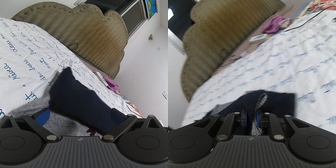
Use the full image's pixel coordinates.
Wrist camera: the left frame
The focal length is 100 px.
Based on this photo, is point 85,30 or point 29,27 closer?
point 29,27

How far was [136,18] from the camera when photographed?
124.9 centimetres

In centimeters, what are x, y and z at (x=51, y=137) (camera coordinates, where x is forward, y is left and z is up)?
(5.8, 2.2, -3.8)

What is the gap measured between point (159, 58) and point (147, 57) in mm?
327

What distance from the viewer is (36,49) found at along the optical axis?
0.275 metres

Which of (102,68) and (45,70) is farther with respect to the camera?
(102,68)

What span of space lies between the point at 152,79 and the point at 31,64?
2362 mm

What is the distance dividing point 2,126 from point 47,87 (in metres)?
0.130

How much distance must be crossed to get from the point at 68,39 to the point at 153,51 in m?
2.228

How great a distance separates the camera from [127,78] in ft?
7.169

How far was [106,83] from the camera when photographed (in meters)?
0.925

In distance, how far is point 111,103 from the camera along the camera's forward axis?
439mm

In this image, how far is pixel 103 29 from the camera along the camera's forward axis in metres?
1.009

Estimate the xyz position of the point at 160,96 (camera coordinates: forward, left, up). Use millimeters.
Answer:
(1664, -1703, -251)

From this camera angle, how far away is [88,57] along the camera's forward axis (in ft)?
4.111

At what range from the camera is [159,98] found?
1.663m

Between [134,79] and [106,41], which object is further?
[134,79]
